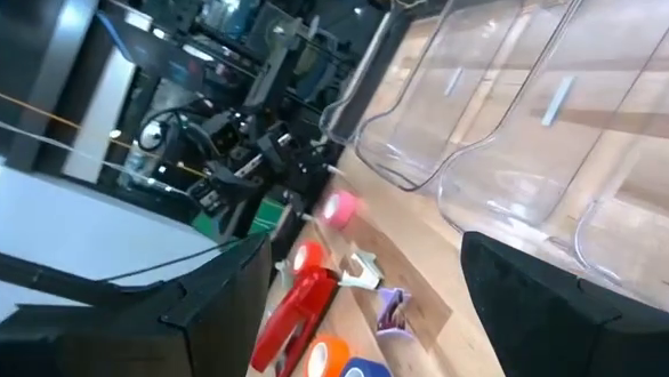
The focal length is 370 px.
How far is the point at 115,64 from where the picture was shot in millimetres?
2901

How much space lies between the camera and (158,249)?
119.56 inches

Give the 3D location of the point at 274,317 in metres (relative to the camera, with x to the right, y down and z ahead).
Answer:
(-0.083, 0.178, 0.518)

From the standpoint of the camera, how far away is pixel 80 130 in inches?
113.96

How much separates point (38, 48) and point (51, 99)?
368mm

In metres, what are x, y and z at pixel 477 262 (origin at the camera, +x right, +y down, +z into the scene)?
(0.037, 0.019, 0.097)

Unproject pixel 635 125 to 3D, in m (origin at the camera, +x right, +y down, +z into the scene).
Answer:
(0.198, -0.042, 0.241)

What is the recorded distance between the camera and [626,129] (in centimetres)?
24.5

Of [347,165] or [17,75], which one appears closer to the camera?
[347,165]

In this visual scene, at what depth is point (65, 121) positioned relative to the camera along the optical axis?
2837 mm

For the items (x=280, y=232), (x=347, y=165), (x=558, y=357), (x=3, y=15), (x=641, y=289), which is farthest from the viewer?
(x=3, y=15)

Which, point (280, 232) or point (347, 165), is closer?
point (347, 165)

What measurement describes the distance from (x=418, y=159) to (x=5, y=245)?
3.329 metres

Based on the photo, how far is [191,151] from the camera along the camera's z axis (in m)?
0.586

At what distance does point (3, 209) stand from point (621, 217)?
139.01 inches

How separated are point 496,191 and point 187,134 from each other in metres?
0.464

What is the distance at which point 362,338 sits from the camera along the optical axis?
1.358ft

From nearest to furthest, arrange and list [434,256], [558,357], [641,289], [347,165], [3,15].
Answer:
[558,357], [641,289], [434,256], [347,165], [3,15]

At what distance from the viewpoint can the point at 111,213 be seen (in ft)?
9.581

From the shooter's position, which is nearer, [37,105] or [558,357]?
[558,357]

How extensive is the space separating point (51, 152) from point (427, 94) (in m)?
3.260

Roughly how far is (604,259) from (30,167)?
3.461 m

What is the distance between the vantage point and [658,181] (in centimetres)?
21.6
